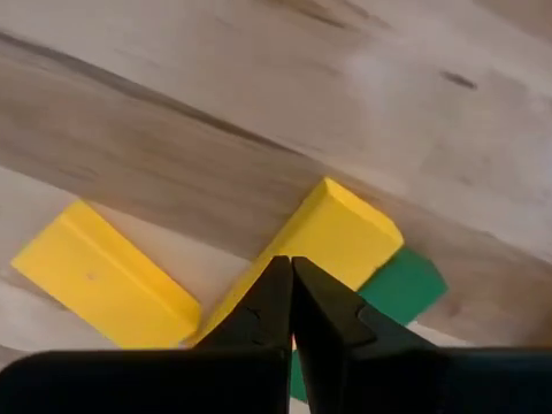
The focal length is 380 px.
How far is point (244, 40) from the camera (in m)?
0.101
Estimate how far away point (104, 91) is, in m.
0.109
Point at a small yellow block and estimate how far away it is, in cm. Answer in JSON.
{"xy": [82, 262], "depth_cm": 12.1}
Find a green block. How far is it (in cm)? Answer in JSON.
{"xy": [406, 286], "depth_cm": 12.3}
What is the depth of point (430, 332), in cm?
14.6
